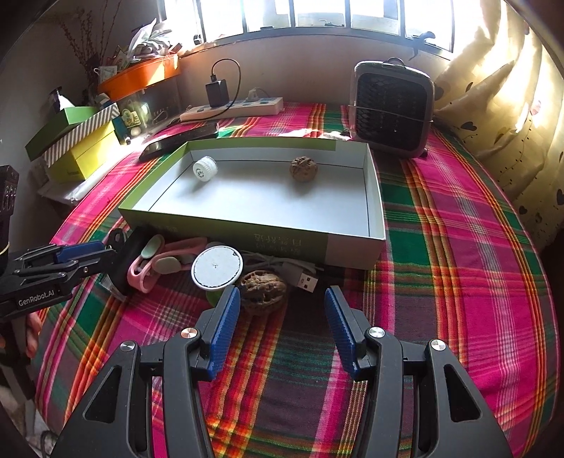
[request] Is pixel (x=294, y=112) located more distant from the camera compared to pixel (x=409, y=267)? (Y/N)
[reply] Y
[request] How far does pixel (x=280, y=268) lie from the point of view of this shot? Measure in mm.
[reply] 151 millimetres
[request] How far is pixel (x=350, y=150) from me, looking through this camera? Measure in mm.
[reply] 227 millimetres
